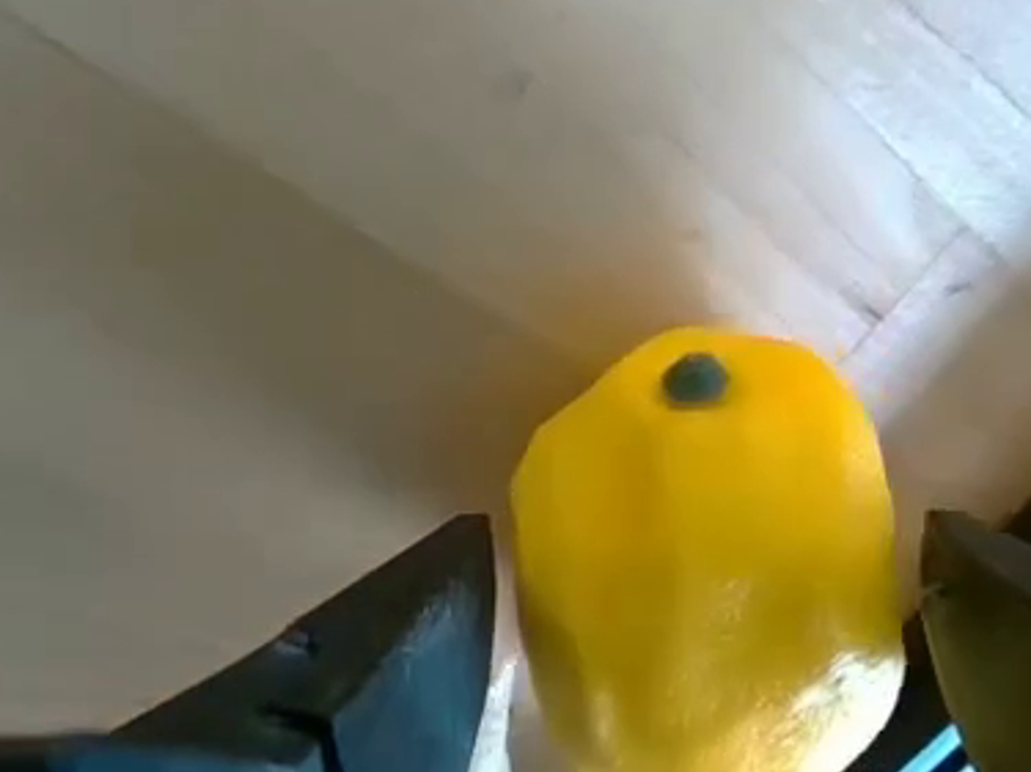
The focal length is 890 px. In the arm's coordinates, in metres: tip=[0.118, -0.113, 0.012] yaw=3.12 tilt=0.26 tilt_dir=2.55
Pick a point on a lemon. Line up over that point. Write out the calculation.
Lemon: at (710, 600)
Going straight down, the gripper lands at: (700, 562)
Error right in the image ≈ -0.003 m
Error up in the image ≈ 0.006 m, after correcting for the viewing angle (in raw pixels, the point is below the landing spot)
Image right, in the arm's axes = (cos(yaw), sin(yaw)) = (cos(3.12), sin(3.12)) = (-1.000, 0.022)
Image up, in the arm's axes = (-sin(yaw), cos(yaw)) = (-0.022, -1.000)
Move = error right * image right + error up * image up = -0.003 * (-1.000, 0.022) + 0.006 * (-0.022, -1.000) = (0.003, -0.006) m
New position = tip + move = (0.118, -0.113) + (0.003, -0.006) = (0.121, -0.119) m
Length of the move = sqrt(0.003^2 + (-0.006)^2) = 0.007 m
Already lined up (within 0.02 m)? 0.007 < 0.02, so yes
